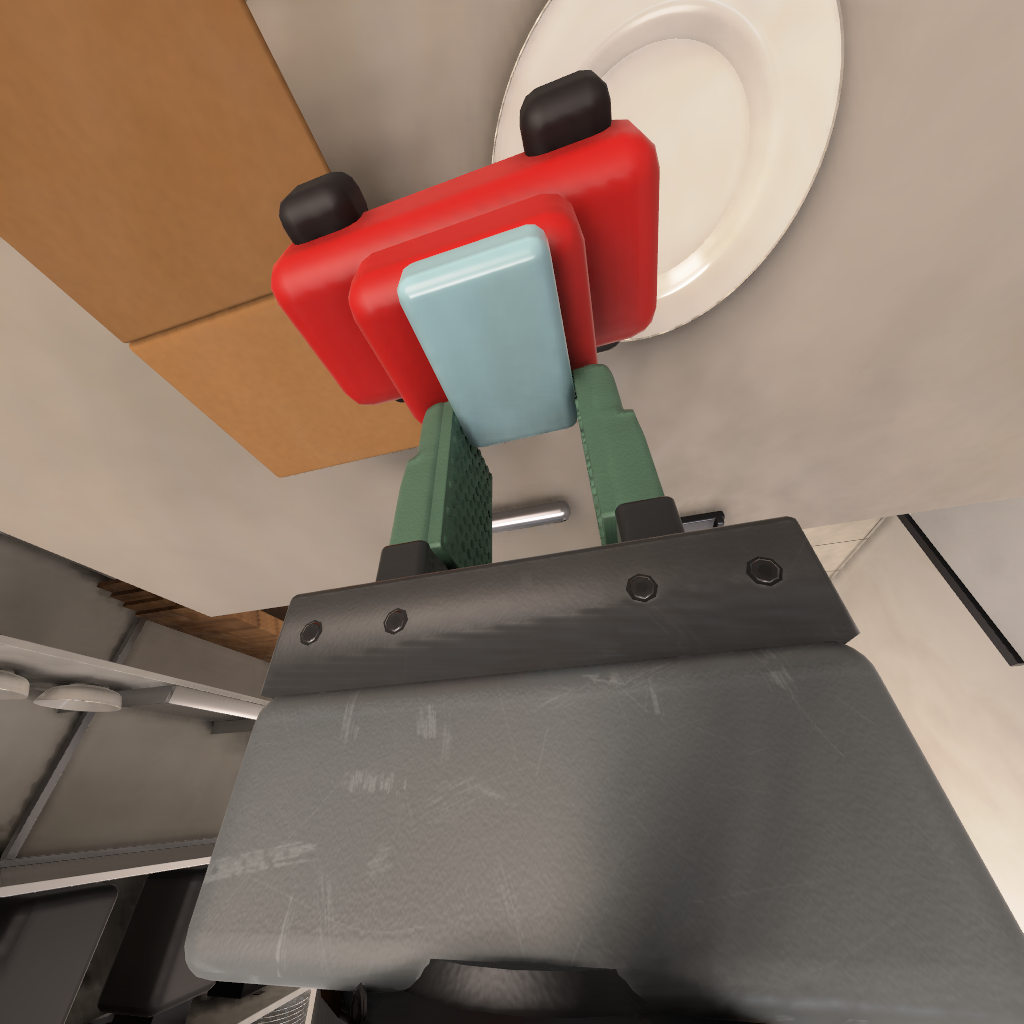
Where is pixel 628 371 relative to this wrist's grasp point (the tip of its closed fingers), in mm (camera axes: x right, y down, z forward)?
(94, -93, 201)

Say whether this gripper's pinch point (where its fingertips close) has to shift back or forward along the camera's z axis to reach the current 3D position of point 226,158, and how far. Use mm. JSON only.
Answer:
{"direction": "forward", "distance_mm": 28}

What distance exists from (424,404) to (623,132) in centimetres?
8.6

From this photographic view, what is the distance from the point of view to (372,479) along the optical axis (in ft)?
1.421

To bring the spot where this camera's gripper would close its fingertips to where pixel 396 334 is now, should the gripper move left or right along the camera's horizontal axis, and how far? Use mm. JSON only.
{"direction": "left", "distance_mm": 35}

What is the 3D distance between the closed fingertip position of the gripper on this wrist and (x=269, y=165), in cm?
15.8

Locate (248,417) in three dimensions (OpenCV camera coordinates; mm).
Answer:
(-177, -64, 260)

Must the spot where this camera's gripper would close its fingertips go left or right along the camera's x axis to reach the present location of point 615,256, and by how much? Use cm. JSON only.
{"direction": "right", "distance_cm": 2.5}

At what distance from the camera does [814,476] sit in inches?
17.54

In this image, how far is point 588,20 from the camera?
170 millimetres

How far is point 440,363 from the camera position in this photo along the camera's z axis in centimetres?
9.7

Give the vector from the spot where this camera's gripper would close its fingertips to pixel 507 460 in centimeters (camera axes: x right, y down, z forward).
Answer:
(-1.0, -2.8, 28.5)

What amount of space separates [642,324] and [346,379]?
106 mm

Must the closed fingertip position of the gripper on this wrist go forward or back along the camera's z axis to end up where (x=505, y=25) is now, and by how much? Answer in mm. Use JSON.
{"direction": "forward", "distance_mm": 52}

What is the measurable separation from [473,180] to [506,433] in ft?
0.230

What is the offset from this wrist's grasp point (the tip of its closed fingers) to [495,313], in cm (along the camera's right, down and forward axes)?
(-0.9, -1.8, -4.1)

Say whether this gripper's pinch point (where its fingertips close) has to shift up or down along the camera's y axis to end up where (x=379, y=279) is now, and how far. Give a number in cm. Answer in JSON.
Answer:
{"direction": "up", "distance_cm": 2.9}

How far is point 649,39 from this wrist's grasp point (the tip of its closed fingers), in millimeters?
208

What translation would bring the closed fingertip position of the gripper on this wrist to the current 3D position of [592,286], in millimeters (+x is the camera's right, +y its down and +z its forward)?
(20, -41, -11)

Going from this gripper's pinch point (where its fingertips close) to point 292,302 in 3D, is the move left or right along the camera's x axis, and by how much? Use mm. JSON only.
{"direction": "left", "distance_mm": 72}
